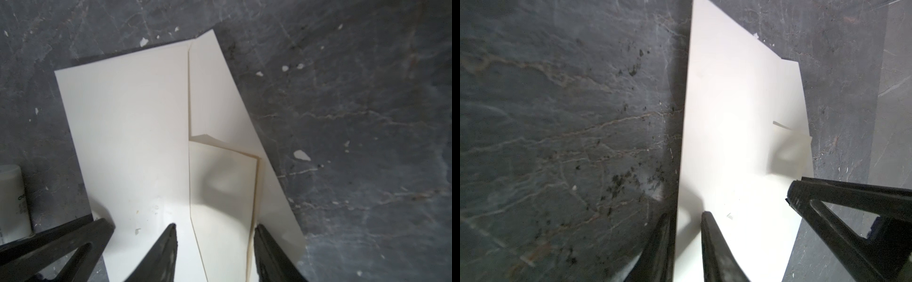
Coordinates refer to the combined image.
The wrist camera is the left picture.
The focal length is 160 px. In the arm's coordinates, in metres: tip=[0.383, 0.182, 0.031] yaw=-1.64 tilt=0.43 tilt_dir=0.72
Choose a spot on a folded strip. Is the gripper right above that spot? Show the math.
Folded strip: at (220, 182)
Going straight down, the gripper lands at: (221, 214)
Gap right in the picture ≈ -0.001 m
Gap up in the picture ≈ 0.022 m
Picture right, in the arm's axes = (cos(yaw), sin(yaw)) = (cos(-1.64), sin(-1.64)) = (-0.069, -0.998)
Picture up, in the arm's axes = (-sin(yaw), cos(yaw)) = (0.998, -0.069)
Move = gap right × picture right + gap up × picture up = -0.001 × (-0.069, -0.998) + 0.022 × (0.998, -0.069) = (0.022, -0.001) m
New position = tip + move = (0.383, 0.182) + (0.022, -0.001) = (0.405, 0.181) m
Length of the move = √(0.022² + (-0.001)²) = 0.022 m
Lined up (within 0.02 m)? 0.022 ≥ 0.02, so no
